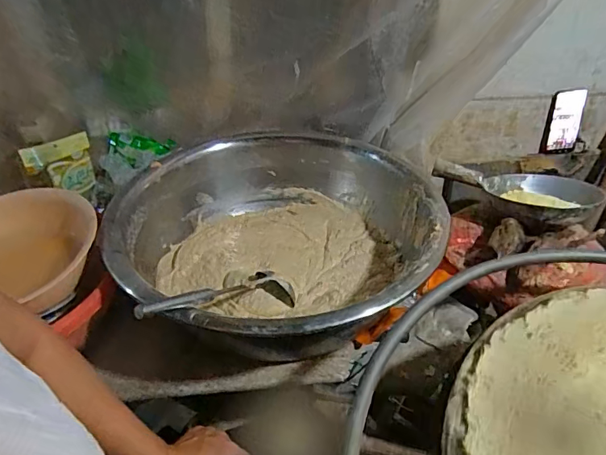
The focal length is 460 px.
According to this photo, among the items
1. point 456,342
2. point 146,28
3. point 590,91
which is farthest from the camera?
point 590,91

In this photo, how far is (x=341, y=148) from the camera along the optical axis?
1.041 meters

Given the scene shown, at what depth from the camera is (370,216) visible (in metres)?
1.028

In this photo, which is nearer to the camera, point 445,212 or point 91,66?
point 445,212

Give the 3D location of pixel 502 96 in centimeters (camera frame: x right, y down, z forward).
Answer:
(48.8, -32.0, 111.4)

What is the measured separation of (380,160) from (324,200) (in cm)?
17.5

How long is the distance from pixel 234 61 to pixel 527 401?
866mm

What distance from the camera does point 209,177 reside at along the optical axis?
102.5cm

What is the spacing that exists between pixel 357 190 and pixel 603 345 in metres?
0.606

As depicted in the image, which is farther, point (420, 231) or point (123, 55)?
point (123, 55)

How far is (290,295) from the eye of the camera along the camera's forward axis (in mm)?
819

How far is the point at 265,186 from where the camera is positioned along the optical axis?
43.27 inches

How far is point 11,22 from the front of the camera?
0.926m

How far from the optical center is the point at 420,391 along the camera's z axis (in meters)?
0.695

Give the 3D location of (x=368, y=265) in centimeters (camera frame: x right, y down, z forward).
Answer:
(12.8, 7.5, 89.5)

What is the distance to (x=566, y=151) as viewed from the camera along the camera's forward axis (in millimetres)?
1164

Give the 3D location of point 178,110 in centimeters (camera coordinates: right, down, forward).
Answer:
(-28.7, -26.8, 104.8)

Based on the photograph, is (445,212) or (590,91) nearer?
(445,212)

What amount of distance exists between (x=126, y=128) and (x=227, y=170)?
0.256 meters

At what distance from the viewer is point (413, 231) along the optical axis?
34.88 inches

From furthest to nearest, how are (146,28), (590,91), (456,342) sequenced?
(590,91) → (146,28) → (456,342)

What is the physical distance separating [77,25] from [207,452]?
0.897 metres

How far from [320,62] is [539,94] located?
53.3cm
